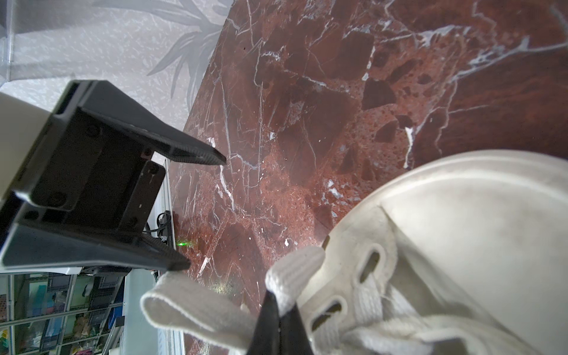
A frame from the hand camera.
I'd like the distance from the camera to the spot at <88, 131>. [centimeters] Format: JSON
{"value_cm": 11.7}
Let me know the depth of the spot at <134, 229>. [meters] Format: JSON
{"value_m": 0.148}
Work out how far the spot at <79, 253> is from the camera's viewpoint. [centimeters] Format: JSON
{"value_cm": 9.3}
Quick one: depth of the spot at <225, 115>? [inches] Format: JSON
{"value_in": 14.6}
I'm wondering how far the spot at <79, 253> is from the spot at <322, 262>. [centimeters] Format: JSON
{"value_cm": 11.4}
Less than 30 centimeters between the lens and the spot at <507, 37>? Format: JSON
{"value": true}
